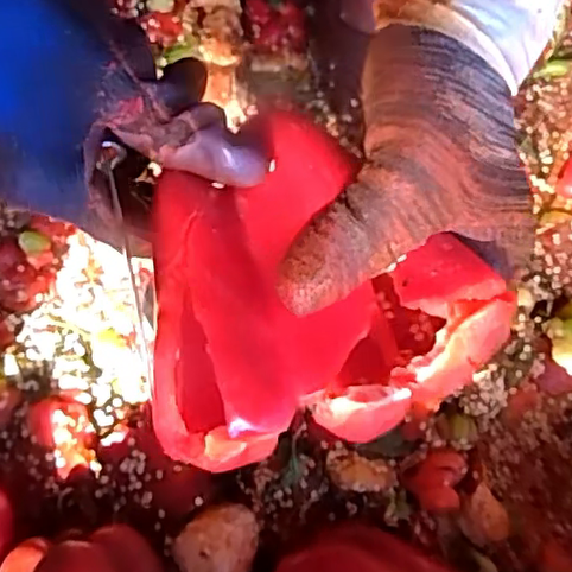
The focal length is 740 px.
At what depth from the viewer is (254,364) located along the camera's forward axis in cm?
24.4

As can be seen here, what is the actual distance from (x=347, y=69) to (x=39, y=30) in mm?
260

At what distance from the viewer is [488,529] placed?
1.338 ft

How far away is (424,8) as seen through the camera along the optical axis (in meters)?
0.242

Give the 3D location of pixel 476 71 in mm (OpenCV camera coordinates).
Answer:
(61, -69, 237)

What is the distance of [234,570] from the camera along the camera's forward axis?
38.4 cm

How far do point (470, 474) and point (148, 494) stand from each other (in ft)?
0.567

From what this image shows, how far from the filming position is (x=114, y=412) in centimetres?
42.2

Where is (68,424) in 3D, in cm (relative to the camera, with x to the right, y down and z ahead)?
(-12.2, 7.6, 41.6)

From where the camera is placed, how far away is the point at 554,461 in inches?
17.57

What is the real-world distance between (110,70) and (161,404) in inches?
4.38

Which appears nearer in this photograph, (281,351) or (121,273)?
(281,351)

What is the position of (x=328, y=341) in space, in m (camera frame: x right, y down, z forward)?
(0.014, 0.018, 0.250)

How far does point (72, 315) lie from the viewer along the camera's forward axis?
444 millimetres

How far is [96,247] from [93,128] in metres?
0.200

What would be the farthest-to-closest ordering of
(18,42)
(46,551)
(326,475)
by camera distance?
(326,475)
(46,551)
(18,42)

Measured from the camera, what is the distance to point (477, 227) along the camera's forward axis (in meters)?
0.249

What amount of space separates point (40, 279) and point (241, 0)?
0.215 metres

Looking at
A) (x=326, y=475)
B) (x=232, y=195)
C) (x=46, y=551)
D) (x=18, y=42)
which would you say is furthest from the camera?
(x=326, y=475)

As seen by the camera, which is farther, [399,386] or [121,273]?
[121,273]

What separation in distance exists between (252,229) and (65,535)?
222 millimetres

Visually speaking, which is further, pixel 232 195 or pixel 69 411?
pixel 69 411

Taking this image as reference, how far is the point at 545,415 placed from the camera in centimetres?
45.0
